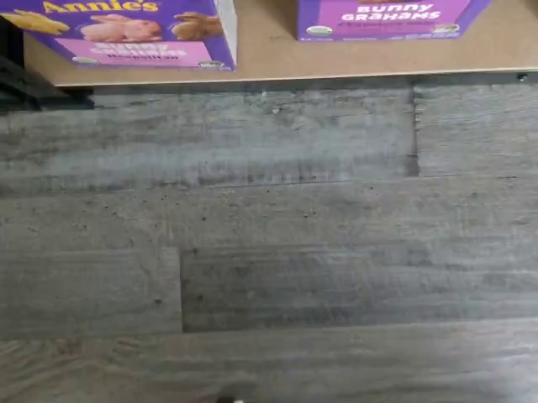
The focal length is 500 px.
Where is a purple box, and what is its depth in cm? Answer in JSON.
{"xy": [325, 20], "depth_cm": 39.0}
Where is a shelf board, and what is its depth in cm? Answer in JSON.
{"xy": [499, 44], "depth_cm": 43.5}
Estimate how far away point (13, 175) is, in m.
0.52
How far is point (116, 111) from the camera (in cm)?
51.5
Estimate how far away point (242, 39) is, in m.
0.44
